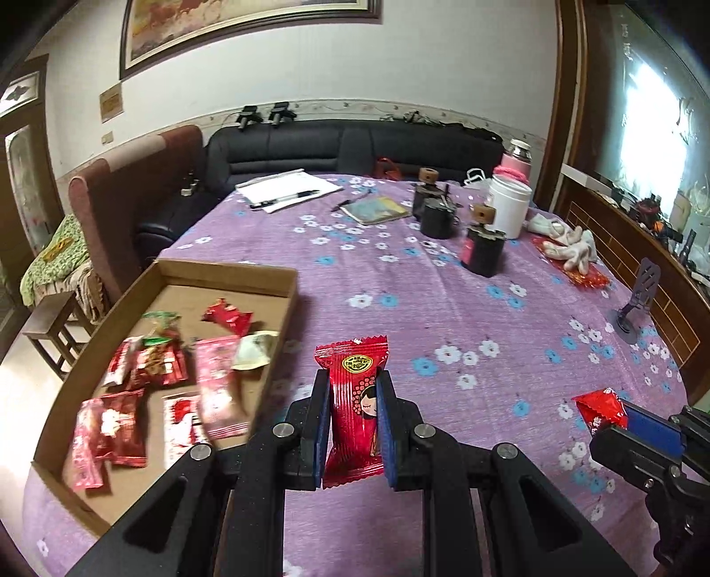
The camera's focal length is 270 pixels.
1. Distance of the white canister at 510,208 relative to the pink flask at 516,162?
139 mm
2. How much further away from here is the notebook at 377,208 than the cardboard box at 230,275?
200 mm
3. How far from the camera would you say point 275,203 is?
504 mm
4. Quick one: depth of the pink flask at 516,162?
434 mm
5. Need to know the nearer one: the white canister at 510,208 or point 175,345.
point 175,345
